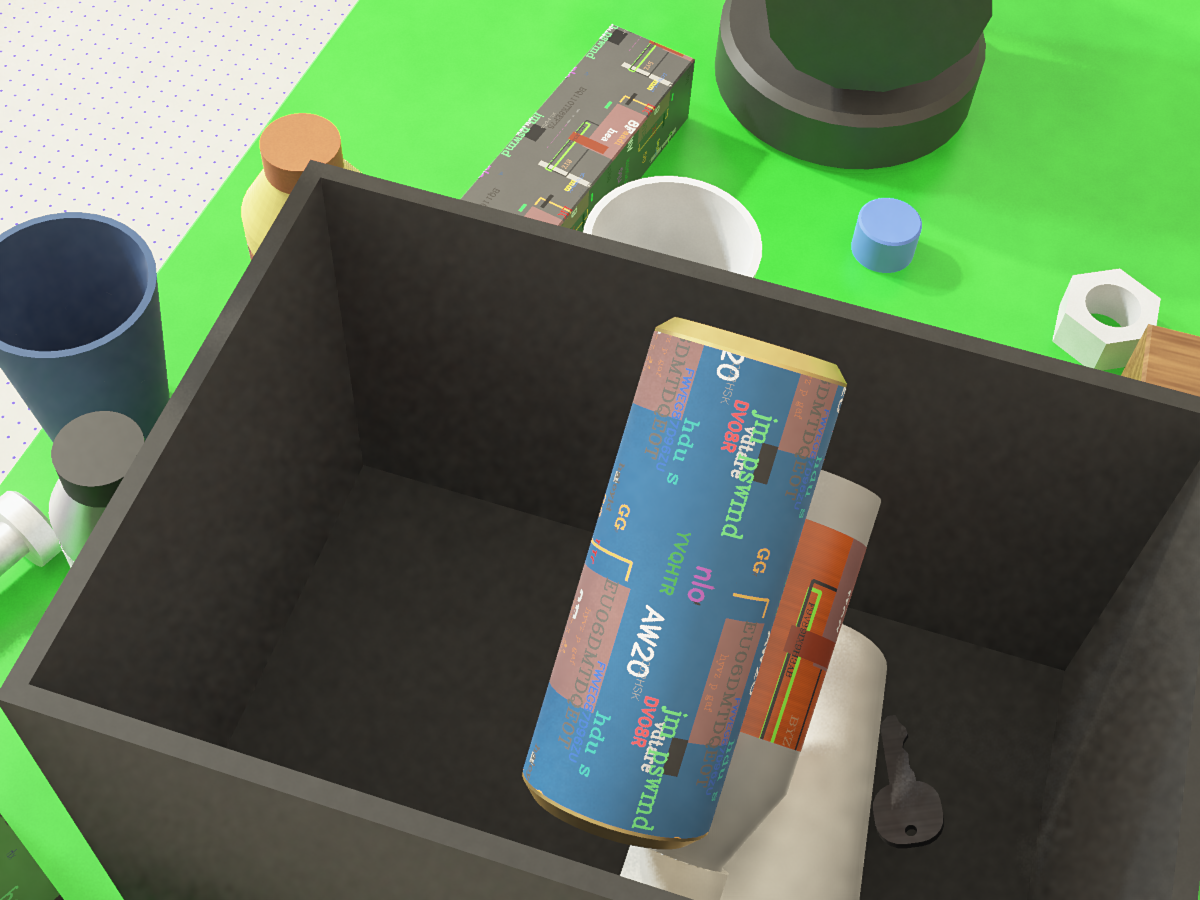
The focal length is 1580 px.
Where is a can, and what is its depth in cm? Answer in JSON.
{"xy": [681, 584], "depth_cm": 40.0}
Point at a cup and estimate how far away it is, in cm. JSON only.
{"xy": [77, 305], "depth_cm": 63.3}
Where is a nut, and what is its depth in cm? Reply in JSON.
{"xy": [1112, 303], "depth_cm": 70.2}
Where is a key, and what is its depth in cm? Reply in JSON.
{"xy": [905, 796], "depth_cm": 52.4}
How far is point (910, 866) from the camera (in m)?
0.56
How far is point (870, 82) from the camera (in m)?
0.72
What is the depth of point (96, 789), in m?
0.44
